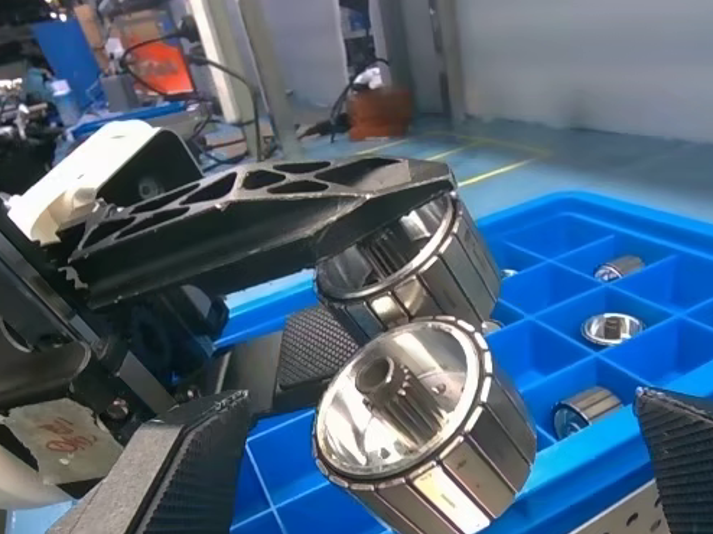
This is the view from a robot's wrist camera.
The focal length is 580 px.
**Question:** pos of the metal roller relative to cam, x right, y up, z backward, in millimeters
**Answer:** (13, -16, -92)

